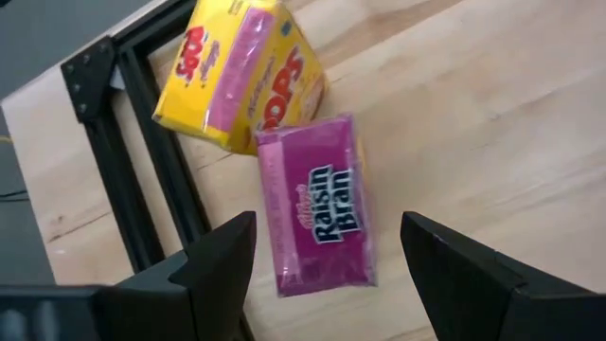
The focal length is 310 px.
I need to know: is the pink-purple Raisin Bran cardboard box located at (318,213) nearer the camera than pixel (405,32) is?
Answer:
yes
